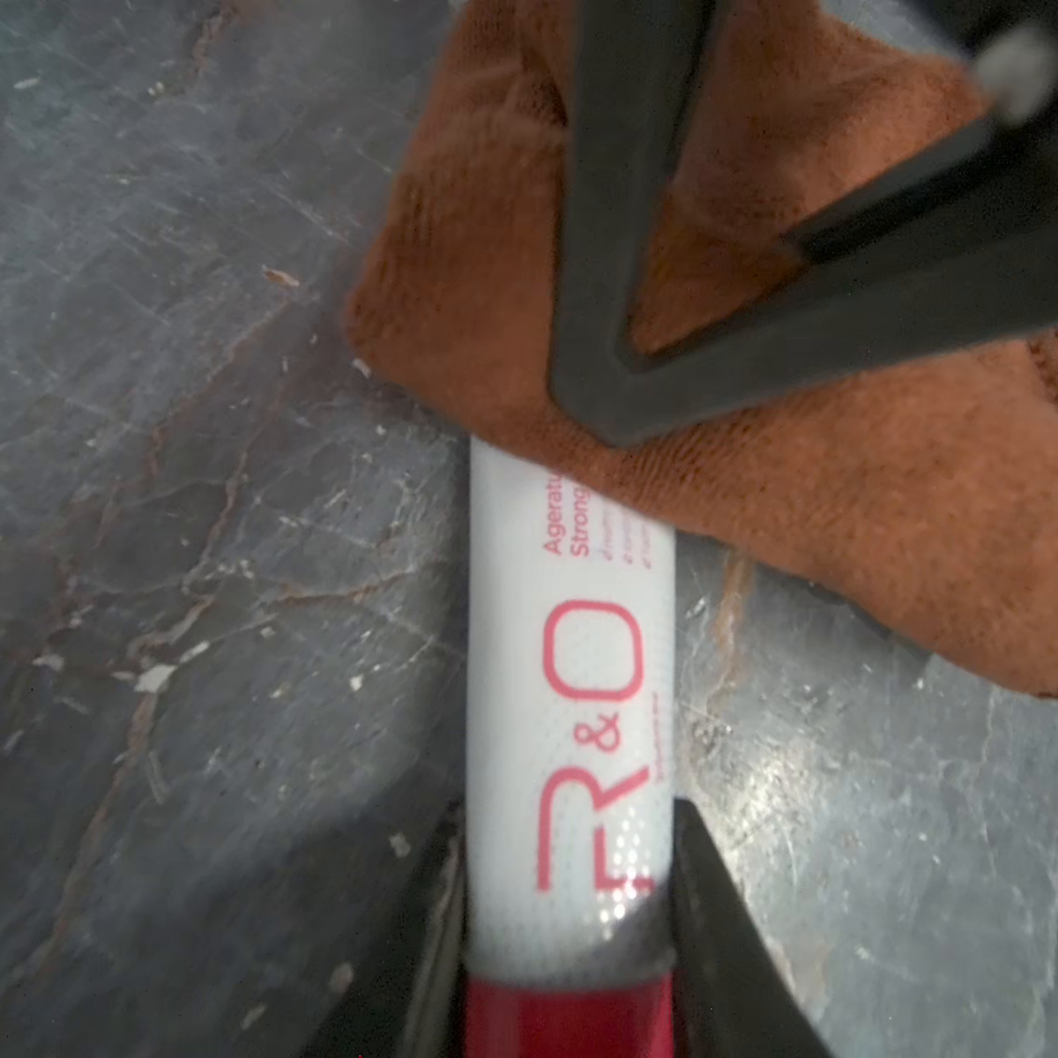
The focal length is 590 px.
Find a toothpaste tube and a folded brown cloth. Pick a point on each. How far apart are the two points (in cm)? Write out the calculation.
Toothpaste tube: pixel (570, 716), depth ≈ 8.1 cm
Folded brown cloth: pixel (859, 513), depth ≈ 8.5 cm
Offset across the image ≈ 4.9 cm
Depth offset = 8.5 - 8.1 = 0.4 cm
Total distance = √(offset across the image² + depth offset²) = √(4.9² + 0.4²) = 4.9 cm
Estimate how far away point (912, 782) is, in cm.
11.6
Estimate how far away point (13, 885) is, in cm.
8.4
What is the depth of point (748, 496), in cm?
8.8
